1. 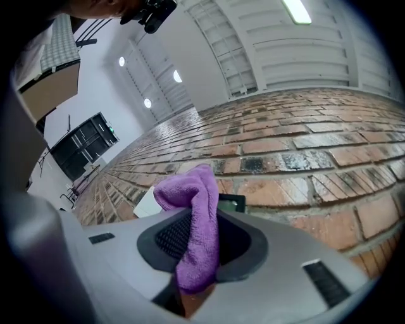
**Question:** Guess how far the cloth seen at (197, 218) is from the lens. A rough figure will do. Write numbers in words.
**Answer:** eighty-nine millimetres

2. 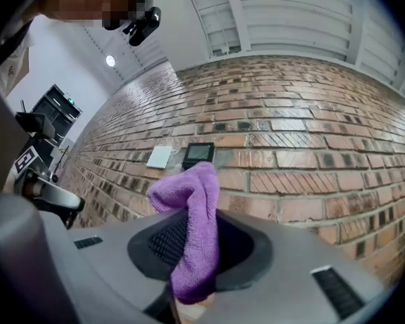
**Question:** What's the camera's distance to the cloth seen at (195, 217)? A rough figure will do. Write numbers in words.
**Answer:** ninety-six millimetres

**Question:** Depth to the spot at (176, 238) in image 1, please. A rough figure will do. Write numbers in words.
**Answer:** sixty-nine millimetres

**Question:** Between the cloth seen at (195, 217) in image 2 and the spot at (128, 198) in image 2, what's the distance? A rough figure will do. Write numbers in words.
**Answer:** three hundred seventy-five millimetres

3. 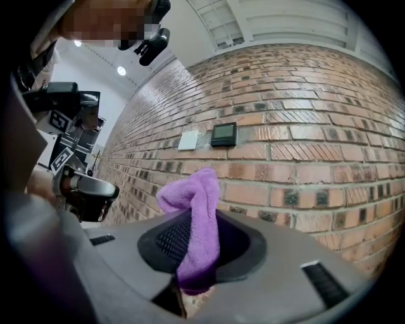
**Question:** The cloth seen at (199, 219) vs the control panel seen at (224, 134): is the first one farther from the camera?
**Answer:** no

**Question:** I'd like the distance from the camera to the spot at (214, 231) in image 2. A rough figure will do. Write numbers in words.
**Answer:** ninety-six millimetres

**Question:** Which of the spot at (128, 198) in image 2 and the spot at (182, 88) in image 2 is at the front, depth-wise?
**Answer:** the spot at (128, 198) in image 2

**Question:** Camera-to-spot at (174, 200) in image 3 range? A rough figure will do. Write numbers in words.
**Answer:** one hundred nine millimetres

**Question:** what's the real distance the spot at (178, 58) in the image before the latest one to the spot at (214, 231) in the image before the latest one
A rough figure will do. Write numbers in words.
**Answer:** one thousand three hundred thirty millimetres

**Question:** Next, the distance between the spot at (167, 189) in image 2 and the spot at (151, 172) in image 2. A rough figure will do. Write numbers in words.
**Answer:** two hundred eighty-six millimetres

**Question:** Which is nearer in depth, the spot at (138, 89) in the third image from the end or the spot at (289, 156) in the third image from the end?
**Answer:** the spot at (289, 156) in the third image from the end

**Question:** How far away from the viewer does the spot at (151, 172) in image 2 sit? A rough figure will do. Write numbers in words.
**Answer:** three hundred fifty-nine millimetres

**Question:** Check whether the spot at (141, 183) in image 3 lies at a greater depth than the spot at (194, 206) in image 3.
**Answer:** yes

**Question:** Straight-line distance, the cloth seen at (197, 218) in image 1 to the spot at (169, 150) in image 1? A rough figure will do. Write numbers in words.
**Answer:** four hundred three millimetres

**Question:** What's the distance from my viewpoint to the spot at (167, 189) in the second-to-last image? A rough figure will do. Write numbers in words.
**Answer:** one hundred thirteen millimetres

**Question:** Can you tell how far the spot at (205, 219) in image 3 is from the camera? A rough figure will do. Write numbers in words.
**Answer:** ninety-five millimetres

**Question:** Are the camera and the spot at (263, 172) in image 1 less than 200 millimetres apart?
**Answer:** yes

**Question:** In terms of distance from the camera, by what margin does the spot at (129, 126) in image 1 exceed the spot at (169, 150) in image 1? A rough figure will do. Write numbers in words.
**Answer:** three thousand three hundred sixty-one millimetres

